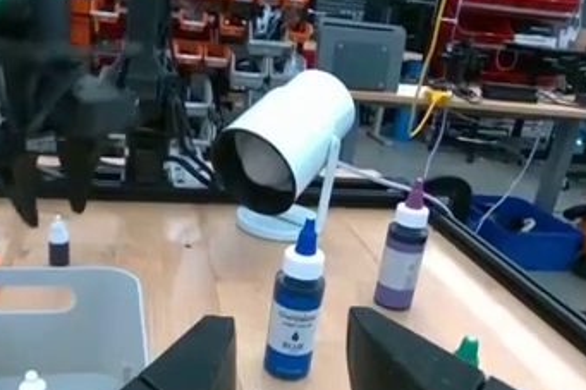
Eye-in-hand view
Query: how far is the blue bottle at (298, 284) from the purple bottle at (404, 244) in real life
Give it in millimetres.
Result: 144
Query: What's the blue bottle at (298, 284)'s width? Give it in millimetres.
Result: 33
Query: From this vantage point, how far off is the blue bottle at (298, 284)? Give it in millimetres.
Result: 358
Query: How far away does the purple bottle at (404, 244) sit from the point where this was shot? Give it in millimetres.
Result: 460
